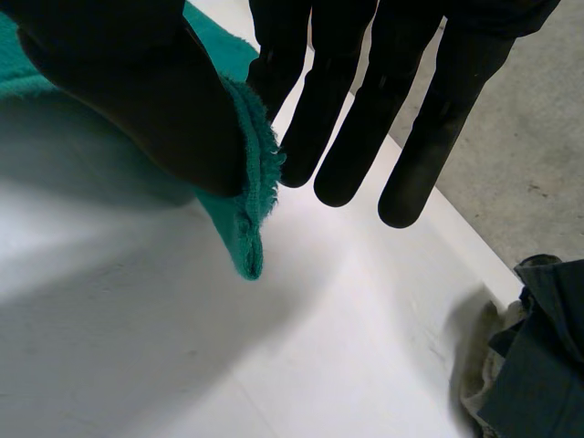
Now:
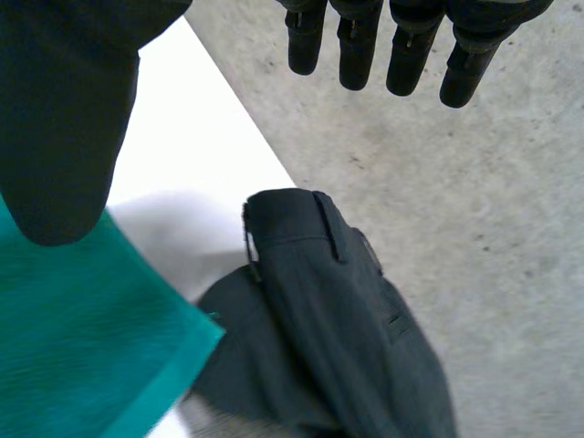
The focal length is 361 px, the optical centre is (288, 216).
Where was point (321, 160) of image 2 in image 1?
[494, 192]
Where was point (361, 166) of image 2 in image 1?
[544, 194]
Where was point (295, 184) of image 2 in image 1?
[465, 220]
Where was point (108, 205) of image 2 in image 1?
[361, 257]
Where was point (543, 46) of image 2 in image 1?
out of view
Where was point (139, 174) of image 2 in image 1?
[368, 226]
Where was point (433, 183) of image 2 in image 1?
out of view
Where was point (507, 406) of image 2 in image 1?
out of view
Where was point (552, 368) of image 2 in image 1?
out of view
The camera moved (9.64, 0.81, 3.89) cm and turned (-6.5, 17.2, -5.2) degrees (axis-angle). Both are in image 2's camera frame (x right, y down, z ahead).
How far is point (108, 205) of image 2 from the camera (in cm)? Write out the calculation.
Same point in image 1: (361, 257)
Lens distortion: small
Corrected for the turn = (361, 257) rotated by (6.5, -17.2, 5.2) degrees = (249, 217)
Parallax in x = 249 - 108 = 141 px
Pixels from centre = 249 - 288 = -39 px
Depth = (focal length × move right - pixels from centre × move ahead) / parallax = (361 × 9.64 - (-39) × 3.89) / 141 = (3480.04 - (-151.71)) / 141 = 3631.75 / 141 = 25.8 cm
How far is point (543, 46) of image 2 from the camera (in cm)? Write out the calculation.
Same point in image 1: out of view, so can't triangulate
Estimated depth ≈ 47.1 cm
